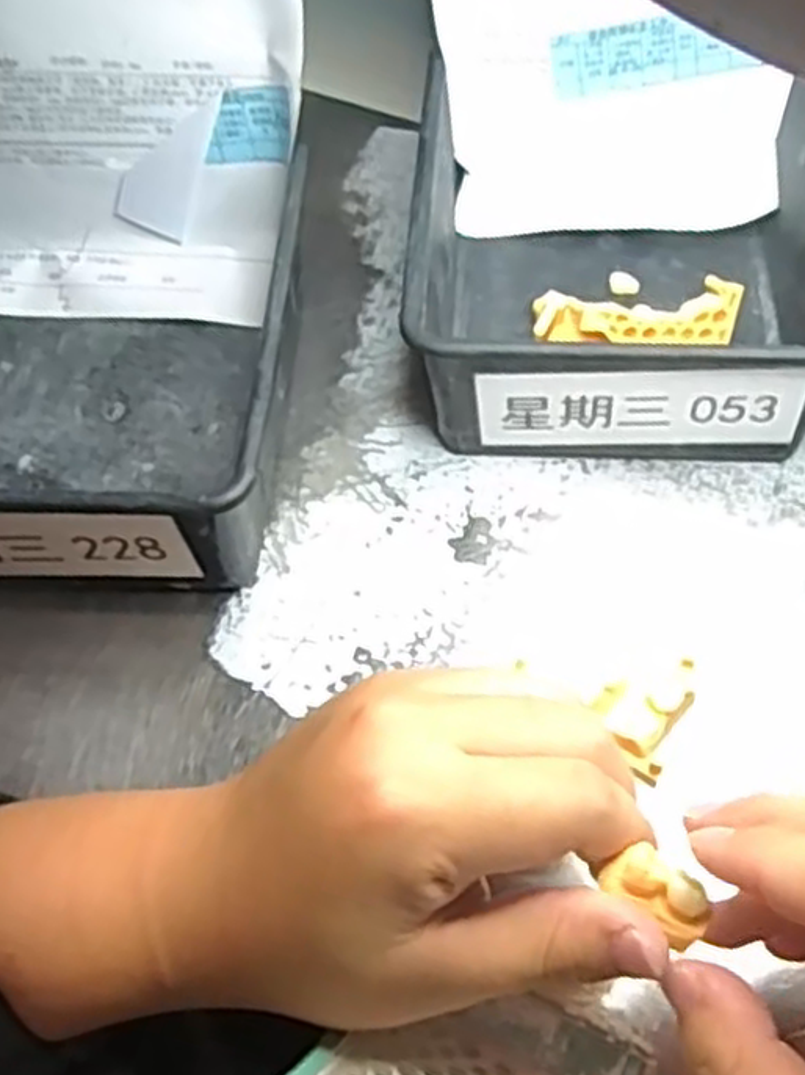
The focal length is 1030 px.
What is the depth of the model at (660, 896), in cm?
23.9
